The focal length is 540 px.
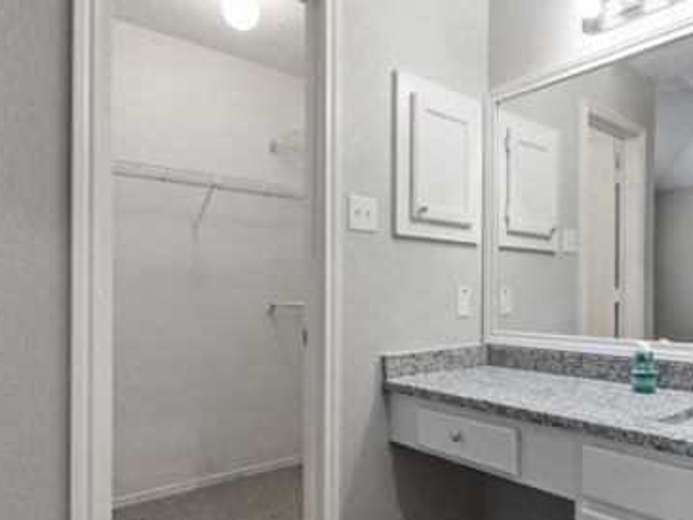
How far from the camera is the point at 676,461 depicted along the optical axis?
1006 millimetres

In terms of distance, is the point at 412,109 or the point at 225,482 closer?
the point at 412,109

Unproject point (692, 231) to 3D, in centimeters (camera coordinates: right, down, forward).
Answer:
(109, -9, 156)

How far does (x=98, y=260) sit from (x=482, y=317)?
137cm

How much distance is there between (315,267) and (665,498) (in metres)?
1.16

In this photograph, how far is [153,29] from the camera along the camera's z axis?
3.04 meters

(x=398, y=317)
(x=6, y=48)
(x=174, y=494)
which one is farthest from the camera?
(x=174, y=494)

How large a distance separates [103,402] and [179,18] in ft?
6.94

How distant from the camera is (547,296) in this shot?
1.97m

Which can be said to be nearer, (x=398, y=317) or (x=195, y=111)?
(x=398, y=317)

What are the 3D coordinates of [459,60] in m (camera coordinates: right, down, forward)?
(0.46, -0.77, 2.14)

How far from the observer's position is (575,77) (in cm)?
192

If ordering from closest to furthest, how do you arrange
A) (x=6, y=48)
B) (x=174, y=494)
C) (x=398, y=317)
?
(x=6, y=48)
(x=398, y=317)
(x=174, y=494)

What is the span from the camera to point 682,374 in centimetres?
147

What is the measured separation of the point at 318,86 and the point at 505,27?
90 centimetres

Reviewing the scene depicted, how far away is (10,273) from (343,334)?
86 centimetres

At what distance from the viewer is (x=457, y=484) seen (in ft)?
6.54

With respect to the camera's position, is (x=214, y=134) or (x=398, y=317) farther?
(x=214, y=134)

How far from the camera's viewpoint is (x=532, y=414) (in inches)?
51.2

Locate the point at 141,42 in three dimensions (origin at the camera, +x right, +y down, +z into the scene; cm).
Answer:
(-98, -106, 302)

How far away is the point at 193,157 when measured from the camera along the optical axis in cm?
310

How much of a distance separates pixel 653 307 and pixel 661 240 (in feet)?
0.73

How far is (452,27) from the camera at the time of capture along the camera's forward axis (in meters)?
2.13
